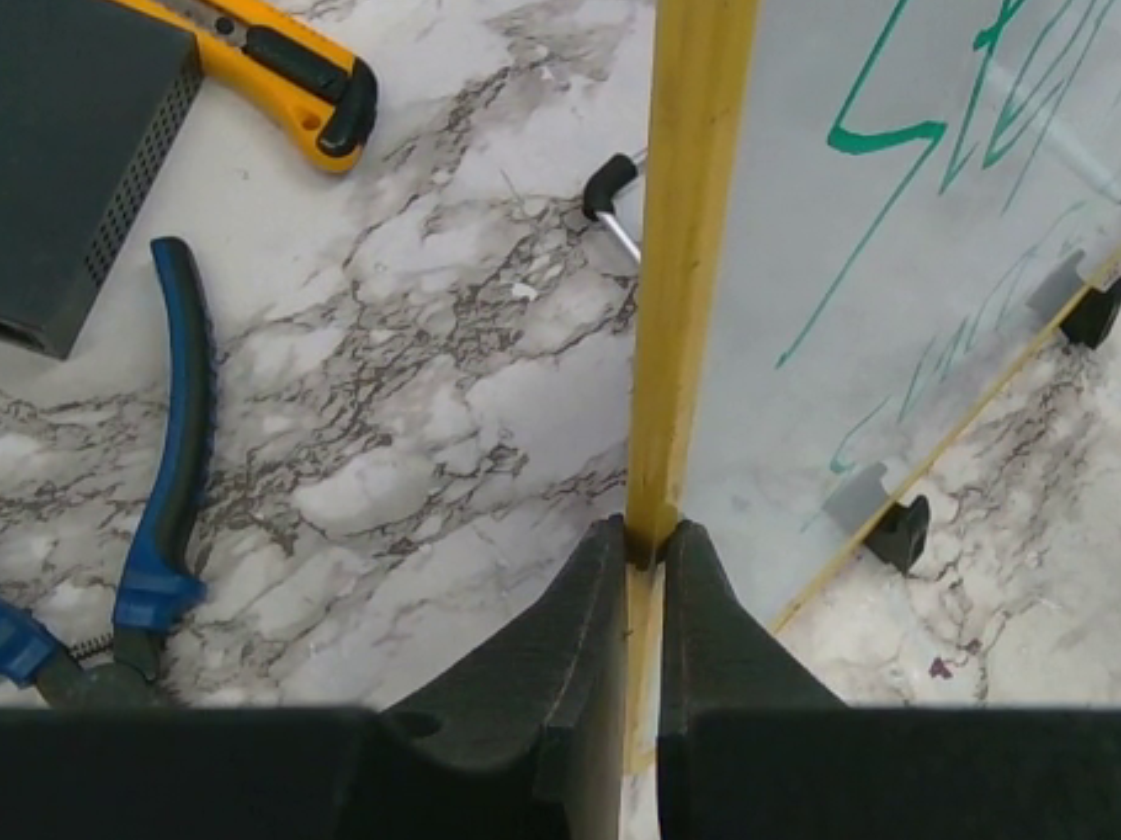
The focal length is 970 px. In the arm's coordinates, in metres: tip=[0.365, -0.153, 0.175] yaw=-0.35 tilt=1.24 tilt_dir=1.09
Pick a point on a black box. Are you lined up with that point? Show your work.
Black box: pixel (50, 97)
Spot straight below the gripper: (651, 545)
Error right in the image ≈ -0.134 m
Error up in the image ≈ 0.140 m
Image right, in the arm's axes = (cos(yaw), sin(yaw)) = (cos(-0.35), sin(-0.35)) = (0.939, -0.343)
Image up, in the arm's axes = (-sin(yaw), cos(yaw)) = (0.343, 0.939)
Move = error right × image right + error up × image up = -0.134 × (0.939, -0.343) + 0.140 × (0.343, 0.939) = (-0.078, 0.177) m
Target = tip + move = (0.365, -0.153) + (-0.078, 0.177) = (0.287, 0.024) m
Distance to move = √((-0.078)² + 0.177²) = 0.193 m
Lined up (within 0.02 m)? 0.193 ≥ 0.02, so no
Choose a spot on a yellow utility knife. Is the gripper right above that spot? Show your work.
Yellow utility knife: pixel (319, 89)
Spot straight below the gripper: (651, 545)
Error right in the image ≈ -0.067 m
Error up in the image ≈ 0.164 m
Image right, in the arm's axes = (cos(yaw), sin(yaw)) = (cos(-0.35), sin(-0.35)) = (0.939, -0.343)
Image up, in the arm's axes = (-sin(yaw), cos(yaw)) = (0.343, 0.939)
Move = error right × image right + error up × image up = -0.067 × (0.939, -0.343) + 0.164 × (0.343, 0.939) = (-0.007, 0.177) m
Target = tip + move = (0.365, -0.153) + (-0.007, 0.177) = (0.358, 0.024) m
Distance to move = √((-0.007)² + 0.177²) = 0.177 m
Lined up (within 0.02 m)? 0.177 ≥ 0.02, so no
